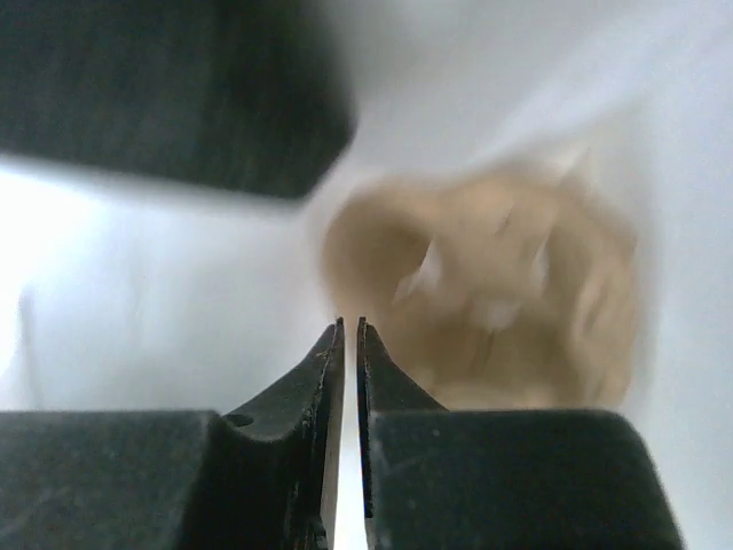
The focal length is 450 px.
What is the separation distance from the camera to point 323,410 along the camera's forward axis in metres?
0.089

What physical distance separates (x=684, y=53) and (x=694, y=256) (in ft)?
0.337

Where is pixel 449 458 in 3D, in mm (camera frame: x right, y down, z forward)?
(6, 13, 32)

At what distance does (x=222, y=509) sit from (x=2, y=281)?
360 millimetres

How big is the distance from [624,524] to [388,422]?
0.66 inches

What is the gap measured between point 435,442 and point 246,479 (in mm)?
24

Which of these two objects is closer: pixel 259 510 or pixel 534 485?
pixel 534 485

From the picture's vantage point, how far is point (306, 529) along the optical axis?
0.235 ft

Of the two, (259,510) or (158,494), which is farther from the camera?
(259,510)

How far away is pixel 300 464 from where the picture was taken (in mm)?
61

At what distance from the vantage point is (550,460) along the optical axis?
3.2cm

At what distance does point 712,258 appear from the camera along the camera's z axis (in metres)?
0.232

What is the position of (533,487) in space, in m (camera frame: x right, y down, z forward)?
(0.011, 0.014, 0.030)

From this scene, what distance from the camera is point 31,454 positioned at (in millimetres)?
32

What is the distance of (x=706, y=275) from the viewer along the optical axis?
0.234m

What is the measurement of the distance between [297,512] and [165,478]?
0.036 m

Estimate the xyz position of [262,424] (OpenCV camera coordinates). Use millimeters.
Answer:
(-17, 24, 73)

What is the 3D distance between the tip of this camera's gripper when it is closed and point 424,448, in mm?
118

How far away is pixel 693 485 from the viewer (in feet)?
0.821

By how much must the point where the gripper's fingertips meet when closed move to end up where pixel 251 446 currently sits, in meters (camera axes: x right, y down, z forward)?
(-0.005, -0.004, -0.108)

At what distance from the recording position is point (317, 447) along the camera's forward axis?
0.259ft

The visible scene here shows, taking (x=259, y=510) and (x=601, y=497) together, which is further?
(x=259, y=510)
